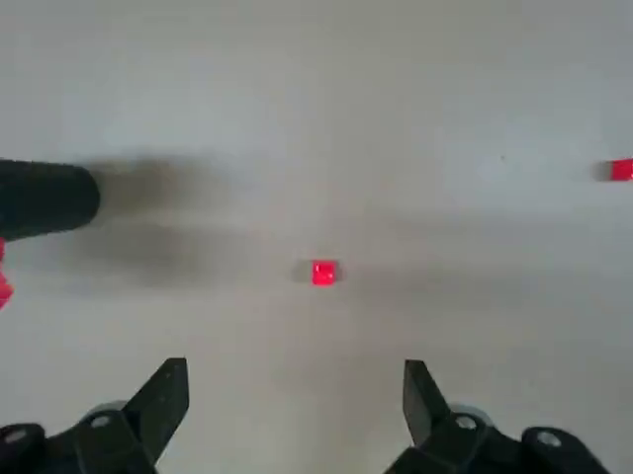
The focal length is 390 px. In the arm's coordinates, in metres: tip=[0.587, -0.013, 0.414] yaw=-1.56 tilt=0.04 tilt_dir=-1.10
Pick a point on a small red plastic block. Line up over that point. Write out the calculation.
Small red plastic block: pixel (323, 269)
Going straight down, the gripper lands at: (307, 245)
Error right in the image ≈ 0.025 m
Error up in the image ≈ -0.031 m
Image right, in the arm's axes = (cos(yaw), sin(yaw)) = (cos(-1.56), sin(-1.56)) = (0.011, -1.000)
Image up, in the arm's axes = (-sin(yaw), cos(yaw)) = (1.000, 0.011)
Move = error right · image right + error up · image up = 0.025 · (0.011, -1.000) + (-0.031) · (1.000, 0.011) = (-0.031, -0.025) m
New position = tip + move = (0.587, -0.013) + (-0.031, -0.025) = (0.556, -0.038) m
Length of the move = √((-0.031)² + (-0.025)²) = 0.040 m
Lined up to begin with (within 0.02 m)? 0.040 ≥ 0.02, so no
